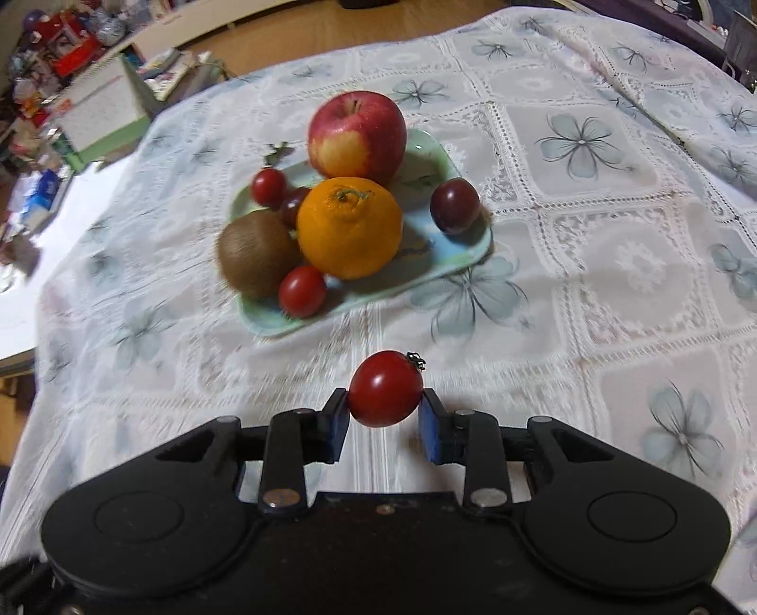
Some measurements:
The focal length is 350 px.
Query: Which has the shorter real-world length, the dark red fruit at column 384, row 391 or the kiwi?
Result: dark red fruit
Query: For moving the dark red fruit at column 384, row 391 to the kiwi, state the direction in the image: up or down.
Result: up
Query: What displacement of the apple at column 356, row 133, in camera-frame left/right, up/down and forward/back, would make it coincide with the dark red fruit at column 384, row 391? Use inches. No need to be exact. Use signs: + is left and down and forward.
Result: [-1, 6, -3]
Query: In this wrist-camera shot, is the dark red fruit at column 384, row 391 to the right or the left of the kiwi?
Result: right
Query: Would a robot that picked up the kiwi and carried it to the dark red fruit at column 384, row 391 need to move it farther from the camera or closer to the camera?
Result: closer
